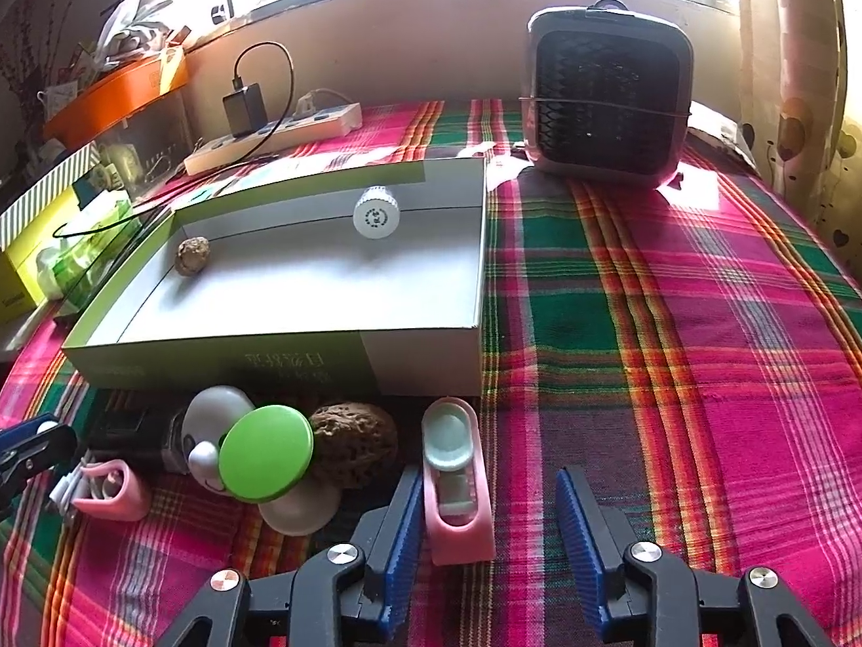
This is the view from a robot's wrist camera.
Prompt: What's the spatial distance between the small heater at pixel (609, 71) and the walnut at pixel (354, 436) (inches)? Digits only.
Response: 10.0

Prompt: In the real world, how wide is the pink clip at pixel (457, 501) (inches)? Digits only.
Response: 0.7

